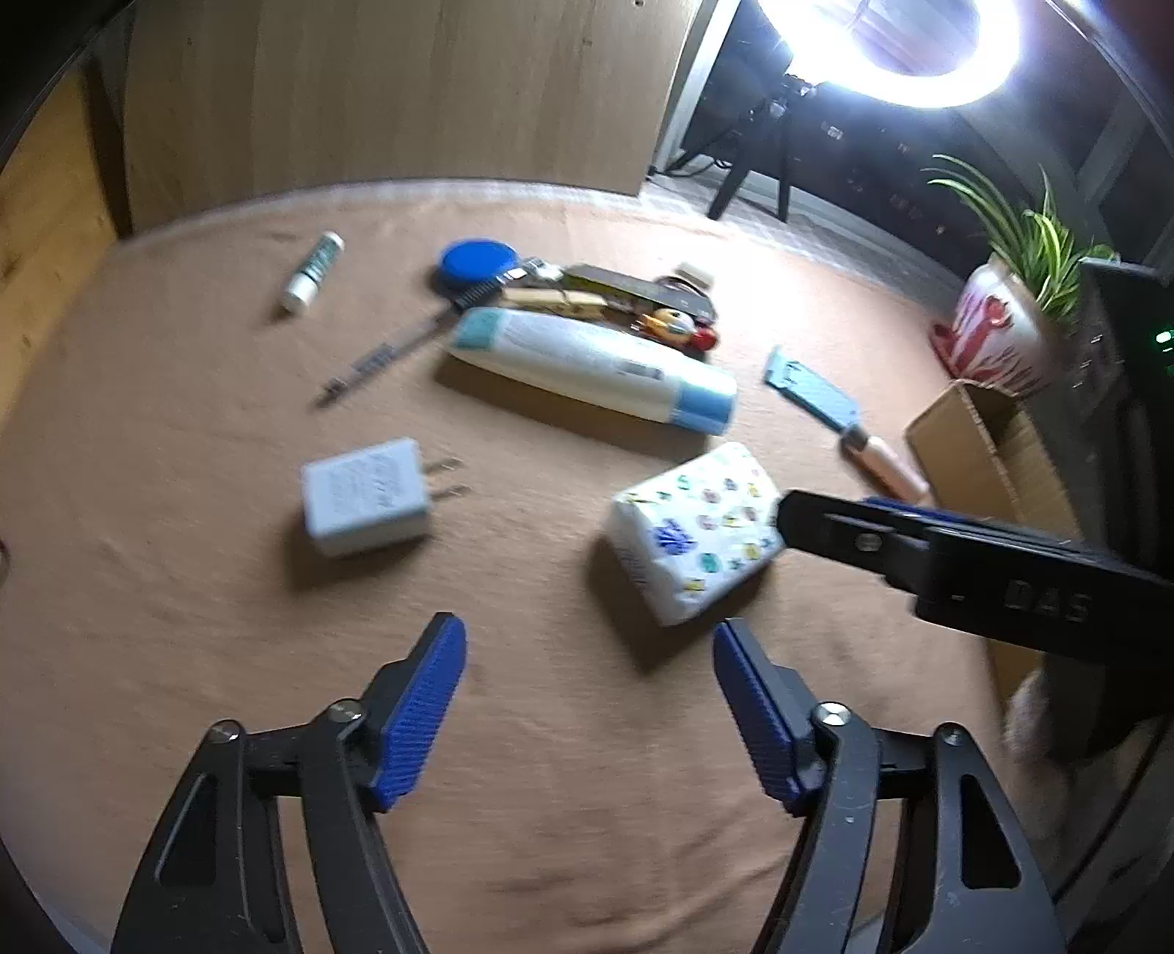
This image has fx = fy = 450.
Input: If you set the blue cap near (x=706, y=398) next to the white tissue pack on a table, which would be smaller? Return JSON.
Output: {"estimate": "blue cap"}
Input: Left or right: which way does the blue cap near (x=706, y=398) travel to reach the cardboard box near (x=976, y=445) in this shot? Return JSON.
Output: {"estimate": "right"}
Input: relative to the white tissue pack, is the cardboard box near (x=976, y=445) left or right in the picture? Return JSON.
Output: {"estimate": "right"}
